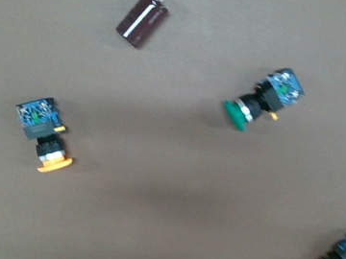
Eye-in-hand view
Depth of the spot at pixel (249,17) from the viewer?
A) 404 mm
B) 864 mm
A
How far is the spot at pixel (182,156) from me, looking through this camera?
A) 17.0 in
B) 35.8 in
A
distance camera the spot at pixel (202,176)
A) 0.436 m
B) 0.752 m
A
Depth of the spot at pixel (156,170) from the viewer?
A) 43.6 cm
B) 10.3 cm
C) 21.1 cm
A
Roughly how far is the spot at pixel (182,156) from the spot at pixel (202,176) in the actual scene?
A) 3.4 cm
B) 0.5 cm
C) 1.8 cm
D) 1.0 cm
A
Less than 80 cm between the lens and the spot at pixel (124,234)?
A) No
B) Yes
B
